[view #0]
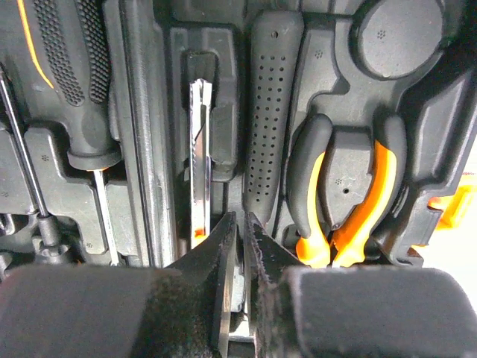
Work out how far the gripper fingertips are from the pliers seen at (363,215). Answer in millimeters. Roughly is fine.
71 millimeters.
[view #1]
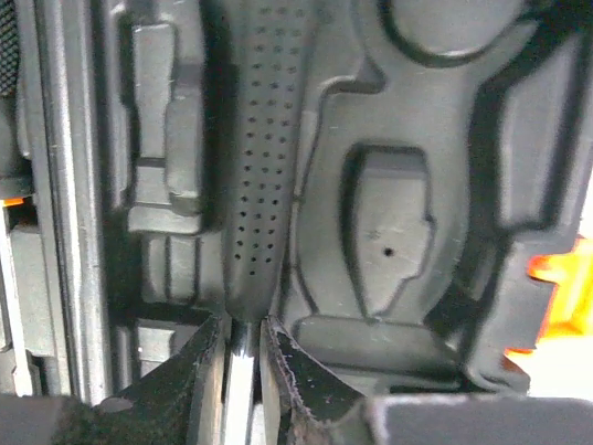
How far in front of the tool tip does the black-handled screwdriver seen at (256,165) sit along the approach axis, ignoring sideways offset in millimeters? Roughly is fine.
16 millimeters.
